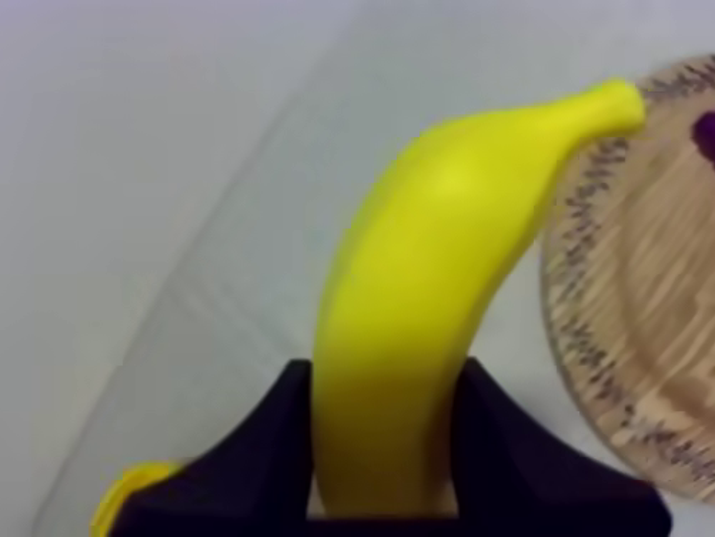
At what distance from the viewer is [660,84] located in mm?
347

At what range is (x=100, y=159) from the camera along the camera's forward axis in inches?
14.65

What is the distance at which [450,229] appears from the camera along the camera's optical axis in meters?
0.110

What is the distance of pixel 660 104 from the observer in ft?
1.137

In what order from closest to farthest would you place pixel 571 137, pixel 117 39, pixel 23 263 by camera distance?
pixel 571 137 → pixel 117 39 → pixel 23 263

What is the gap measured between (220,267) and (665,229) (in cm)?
35.9

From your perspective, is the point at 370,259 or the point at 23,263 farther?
the point at 23,263

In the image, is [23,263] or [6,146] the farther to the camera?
[23,263]

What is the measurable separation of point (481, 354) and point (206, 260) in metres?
0.252

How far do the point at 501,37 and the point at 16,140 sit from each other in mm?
374

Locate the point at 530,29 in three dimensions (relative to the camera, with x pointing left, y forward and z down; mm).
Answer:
(-139, 402, -194)

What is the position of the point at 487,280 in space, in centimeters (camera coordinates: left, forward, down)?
(-2.8, 11.7, 0.3)

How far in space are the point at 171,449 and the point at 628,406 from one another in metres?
0.381

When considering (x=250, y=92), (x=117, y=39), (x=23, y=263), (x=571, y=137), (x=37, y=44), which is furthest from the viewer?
(x=250, y=92)

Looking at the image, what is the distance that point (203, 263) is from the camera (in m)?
0.479

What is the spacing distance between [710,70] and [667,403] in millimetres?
247

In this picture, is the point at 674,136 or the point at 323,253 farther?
the point at 323,253

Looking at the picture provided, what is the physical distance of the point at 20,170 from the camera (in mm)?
327

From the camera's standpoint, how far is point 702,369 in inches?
12.58

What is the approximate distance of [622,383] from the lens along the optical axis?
33.3cm

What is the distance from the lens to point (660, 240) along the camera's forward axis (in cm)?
34.3

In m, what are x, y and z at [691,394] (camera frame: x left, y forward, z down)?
(-0.226, 0.318, 0.086)

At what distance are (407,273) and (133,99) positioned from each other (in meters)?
0.329
